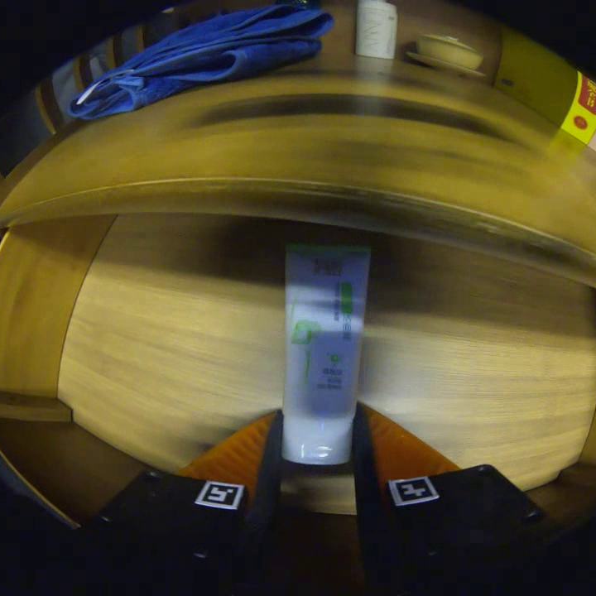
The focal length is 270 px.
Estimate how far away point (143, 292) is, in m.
0.166
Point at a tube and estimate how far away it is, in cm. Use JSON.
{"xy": [324, 347], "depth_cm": 12.9}
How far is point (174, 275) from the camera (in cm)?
16.6
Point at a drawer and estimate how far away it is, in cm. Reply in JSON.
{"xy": [170, 330], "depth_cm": 15.9}
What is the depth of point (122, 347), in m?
0.159
